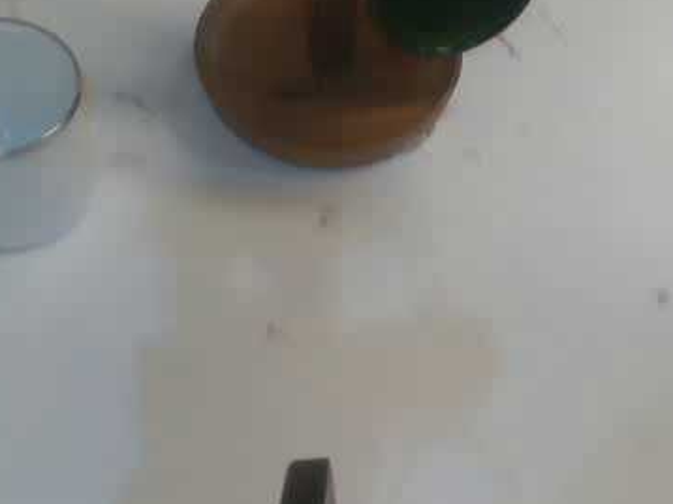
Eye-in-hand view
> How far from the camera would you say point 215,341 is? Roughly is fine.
Point 215,341 lies at roughly 22 in from the camera.
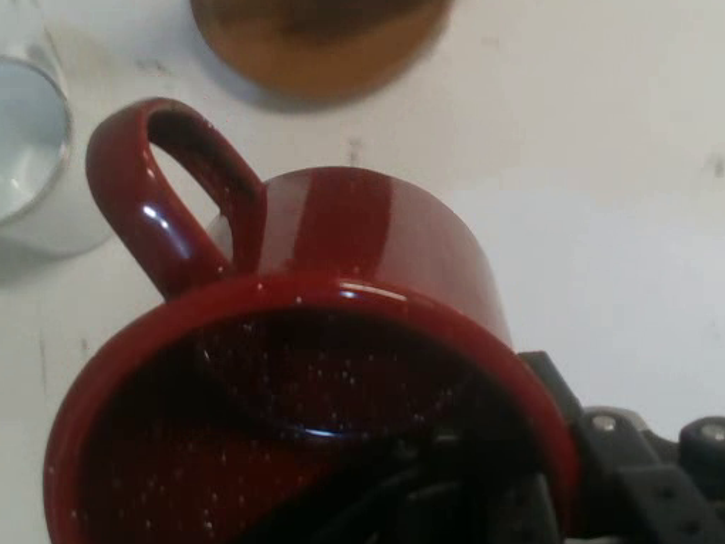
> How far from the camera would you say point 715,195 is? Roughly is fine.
Point 715,195 lies at roughly 16 in from the camera.
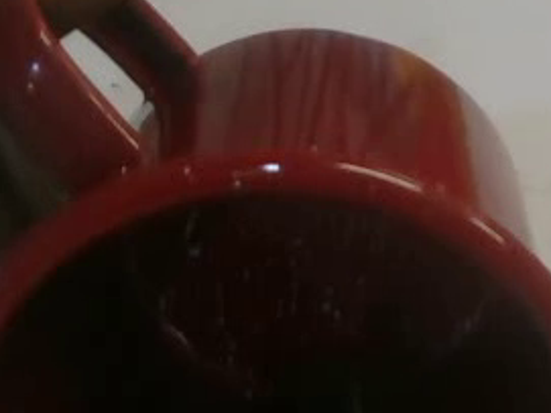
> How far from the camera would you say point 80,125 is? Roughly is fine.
Point 80,125 lies at roughly 8 in from the camera.
